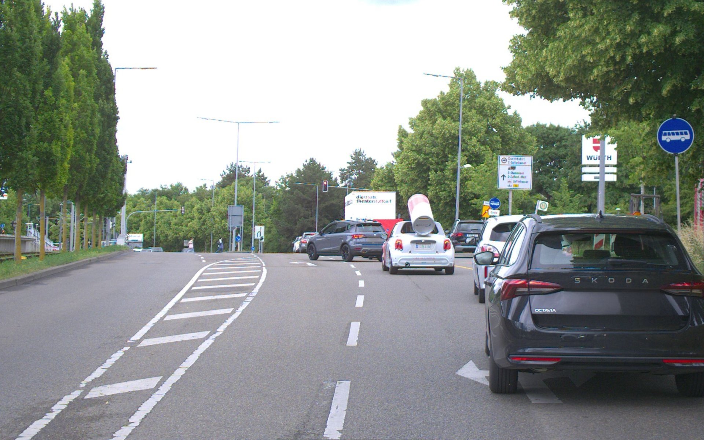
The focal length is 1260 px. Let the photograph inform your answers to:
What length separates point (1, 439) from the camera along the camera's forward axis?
8.40 m

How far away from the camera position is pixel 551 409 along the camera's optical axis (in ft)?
31.4

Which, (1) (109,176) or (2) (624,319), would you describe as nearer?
(2) (624,319)

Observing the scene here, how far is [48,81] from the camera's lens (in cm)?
3086

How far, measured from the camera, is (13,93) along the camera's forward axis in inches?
1200

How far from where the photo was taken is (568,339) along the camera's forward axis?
897 cm

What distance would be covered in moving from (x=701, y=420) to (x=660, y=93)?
44.3ft

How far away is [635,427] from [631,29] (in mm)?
13271

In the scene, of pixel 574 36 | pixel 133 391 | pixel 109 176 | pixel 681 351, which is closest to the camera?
pixel 681 351

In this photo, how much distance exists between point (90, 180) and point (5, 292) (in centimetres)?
2439

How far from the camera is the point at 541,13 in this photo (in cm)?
2398

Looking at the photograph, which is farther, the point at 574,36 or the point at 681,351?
the point at 574,36

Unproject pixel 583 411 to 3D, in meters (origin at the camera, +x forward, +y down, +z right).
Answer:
(9.44, 1.47, 1.76)

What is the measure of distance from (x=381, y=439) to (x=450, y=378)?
9.98 feet

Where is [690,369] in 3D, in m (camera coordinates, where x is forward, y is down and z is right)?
(8.86, 1.08, 2.40)

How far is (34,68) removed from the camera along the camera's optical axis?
30337mm

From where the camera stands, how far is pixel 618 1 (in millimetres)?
21646

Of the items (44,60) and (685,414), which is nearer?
(685,414)

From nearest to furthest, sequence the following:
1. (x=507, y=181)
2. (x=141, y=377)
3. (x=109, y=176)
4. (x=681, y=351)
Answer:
1. (x=681, y=351)
2. (x=141, y=377)
3. (x=109, y=176)
4. (x=507, y=181)

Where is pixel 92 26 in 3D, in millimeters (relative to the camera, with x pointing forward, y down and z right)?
(52331, -7803, -10731)

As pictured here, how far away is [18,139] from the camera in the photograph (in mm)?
30941

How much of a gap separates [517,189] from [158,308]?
174 feet

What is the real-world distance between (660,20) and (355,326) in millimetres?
8423
